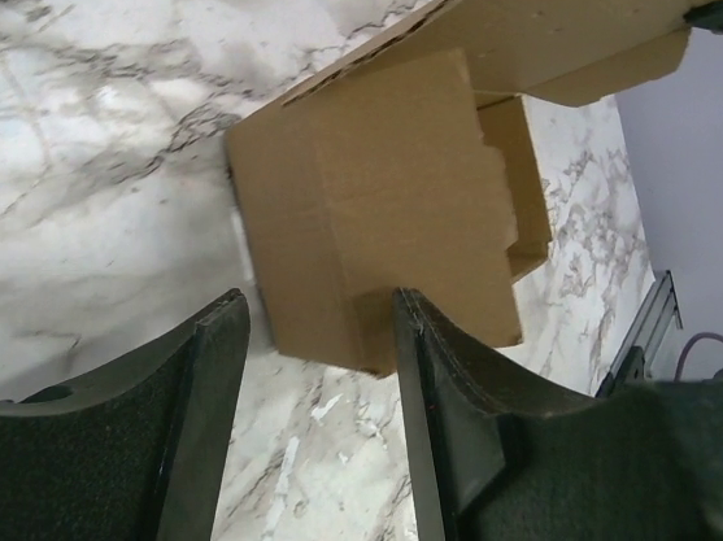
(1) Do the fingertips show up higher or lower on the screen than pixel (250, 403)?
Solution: Higher
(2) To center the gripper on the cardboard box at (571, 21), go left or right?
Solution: Right
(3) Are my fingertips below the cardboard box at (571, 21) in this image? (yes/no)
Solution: Yes
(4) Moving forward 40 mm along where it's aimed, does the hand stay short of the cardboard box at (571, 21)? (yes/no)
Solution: Yes
